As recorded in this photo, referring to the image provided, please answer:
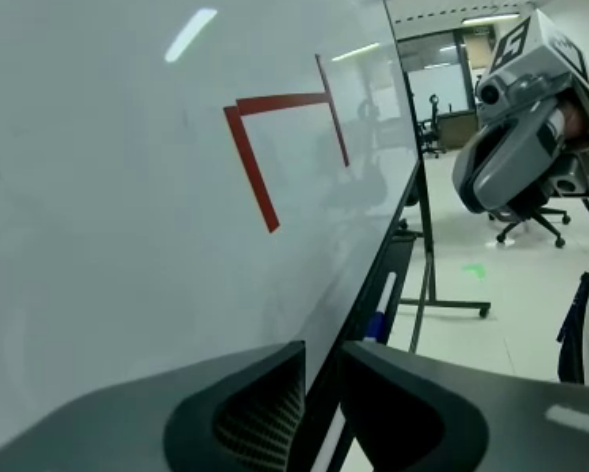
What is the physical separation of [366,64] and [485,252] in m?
1.712

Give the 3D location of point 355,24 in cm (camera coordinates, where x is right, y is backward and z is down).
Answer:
(9.0, -30.6, -35.3)

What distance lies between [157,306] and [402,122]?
26.37 inches

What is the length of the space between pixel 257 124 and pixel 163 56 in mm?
67

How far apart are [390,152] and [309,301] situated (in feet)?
1.192

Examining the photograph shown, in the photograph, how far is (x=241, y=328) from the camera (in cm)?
12.9

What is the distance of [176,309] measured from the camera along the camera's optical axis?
0.101 metres

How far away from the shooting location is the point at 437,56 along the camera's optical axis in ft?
11.350

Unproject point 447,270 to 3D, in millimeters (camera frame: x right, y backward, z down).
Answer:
(1031, -1414, 242)

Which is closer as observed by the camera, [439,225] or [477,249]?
[477,249]

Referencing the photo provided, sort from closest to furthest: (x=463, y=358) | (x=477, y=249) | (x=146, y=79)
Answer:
(x=146, y=79), (x=463, y=358), (x=477, y=249)

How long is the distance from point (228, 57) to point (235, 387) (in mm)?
163

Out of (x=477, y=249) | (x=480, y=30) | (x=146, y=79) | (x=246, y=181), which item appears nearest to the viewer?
(x=146, y=79)

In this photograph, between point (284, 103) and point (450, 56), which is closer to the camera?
point (284, 103)

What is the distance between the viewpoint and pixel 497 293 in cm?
107.8

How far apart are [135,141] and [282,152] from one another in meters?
0.098

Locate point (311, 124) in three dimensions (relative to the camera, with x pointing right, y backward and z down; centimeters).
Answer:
(1.3, -19.4, -9.7)

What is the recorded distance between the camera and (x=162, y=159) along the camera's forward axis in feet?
0.319

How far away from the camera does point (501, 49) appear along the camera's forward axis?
0.459 ft

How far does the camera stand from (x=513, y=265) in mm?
1191

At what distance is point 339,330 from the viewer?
226 mm

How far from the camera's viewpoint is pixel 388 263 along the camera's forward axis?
31.5 cm

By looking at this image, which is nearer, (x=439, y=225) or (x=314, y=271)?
(x=314, y=271)
